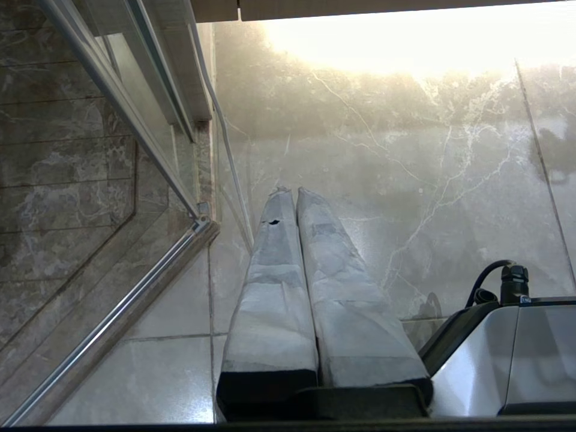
What's the range from the camera to the surface at <453, 221>?
A) 466 millimeters B) 658 millimeters
Answer:
B
Please report the distance between the lens and the surface at <165, 197>.
A) 2133 millimeters B) 1112 millimeters C) 4090 millimeters D) 580 millimeters
Answer:
D
Measure how far the surface at <245, 98> and the surface at <165, 197> are from each other.
A) 225 millimeters B) 160 millimeters C) 113 millimeters D) 80 millimeters
Answer:
A
What distance separates the surface at <377, 86> from the camera?
A) 708 millimeters B) 1021 millimeters C) 1473 millimeters
Answer:
A
Estimate how far from the lens the surface at <525, 139> is.
A) 236 millimeters B) 721 millimeters C) 1260 millimeters D) 412 millimeters
Answer:
B
